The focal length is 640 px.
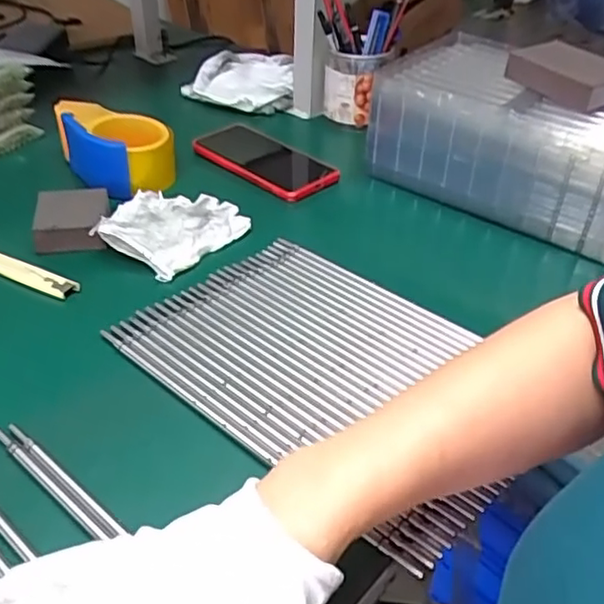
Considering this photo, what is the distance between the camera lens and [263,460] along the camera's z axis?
38.0 cm

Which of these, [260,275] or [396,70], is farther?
[396,70]

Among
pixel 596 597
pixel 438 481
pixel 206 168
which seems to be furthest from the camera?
pixel 206 168

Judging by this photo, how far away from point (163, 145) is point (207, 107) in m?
0.203

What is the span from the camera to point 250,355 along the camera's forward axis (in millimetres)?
449

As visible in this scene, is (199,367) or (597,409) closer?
(597,409)

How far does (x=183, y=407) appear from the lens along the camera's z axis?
41.7cm

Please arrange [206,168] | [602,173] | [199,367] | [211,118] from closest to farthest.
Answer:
[199,367] < [602,173] < [206,168] < [211,118]

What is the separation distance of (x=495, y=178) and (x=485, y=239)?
0.058 metres

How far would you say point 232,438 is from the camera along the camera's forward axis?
0.395 metres

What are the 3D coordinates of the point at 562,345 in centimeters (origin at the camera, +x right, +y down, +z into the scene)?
(13.6, 2.3, 33.1)

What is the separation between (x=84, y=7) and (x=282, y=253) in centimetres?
71.5

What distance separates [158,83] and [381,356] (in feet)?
1.837

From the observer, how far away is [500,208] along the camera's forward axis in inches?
23.68

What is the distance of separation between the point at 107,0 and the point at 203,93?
1.220 ft

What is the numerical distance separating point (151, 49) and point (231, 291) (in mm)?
532

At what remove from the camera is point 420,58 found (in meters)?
0.663

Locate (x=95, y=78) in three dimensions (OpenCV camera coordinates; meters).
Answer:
(-0.275, -0.298, 0.847)

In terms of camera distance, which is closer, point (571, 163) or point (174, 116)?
point (571, 163)

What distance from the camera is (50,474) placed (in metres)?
0.367

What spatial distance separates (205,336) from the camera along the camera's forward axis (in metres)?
0.465

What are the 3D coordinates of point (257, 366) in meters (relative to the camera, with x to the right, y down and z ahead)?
(-0.031, 0.045, 0.443)

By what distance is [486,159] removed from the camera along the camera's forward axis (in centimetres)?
58.8
